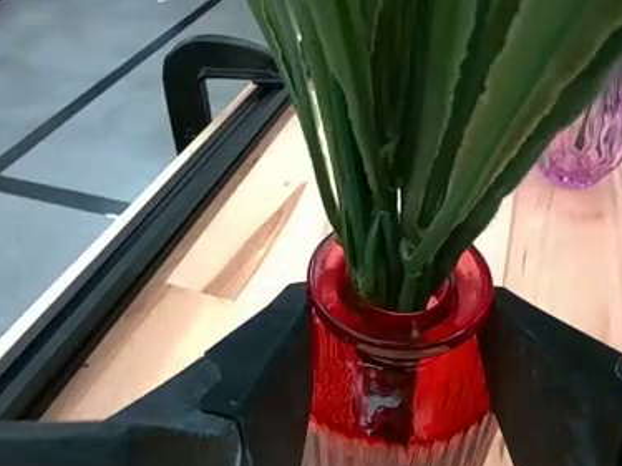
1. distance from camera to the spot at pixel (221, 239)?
294 millimetres.
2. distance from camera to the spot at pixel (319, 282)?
97 millimetres.
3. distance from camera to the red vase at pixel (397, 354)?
88 millimetres.
